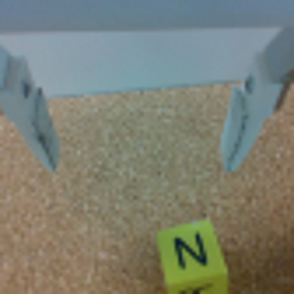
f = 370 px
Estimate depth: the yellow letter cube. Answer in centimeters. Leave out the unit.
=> 20.8
